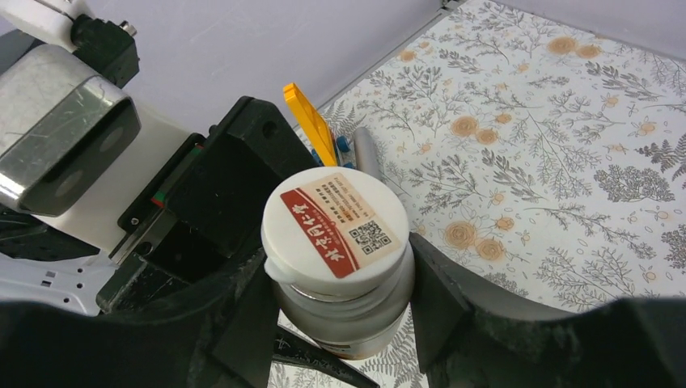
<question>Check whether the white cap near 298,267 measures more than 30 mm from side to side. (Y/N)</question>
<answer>Y</answer>
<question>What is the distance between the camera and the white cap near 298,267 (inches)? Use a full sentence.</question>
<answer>From the viewpoint of this photo, the white cap near 298,267 is 3.5 in away.</answer>
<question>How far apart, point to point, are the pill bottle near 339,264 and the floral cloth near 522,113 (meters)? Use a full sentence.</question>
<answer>The direct distance between the pill bottle near 339,264 and the floral cloth near 522,113 works out to 0.510 m.</answer>
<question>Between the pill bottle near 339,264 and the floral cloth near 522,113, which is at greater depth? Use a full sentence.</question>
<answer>Comparing how far the pill bottle near 339,264 and the floral cloth near 522,113 are from the camera, the farther is the floral cloth.</answer>
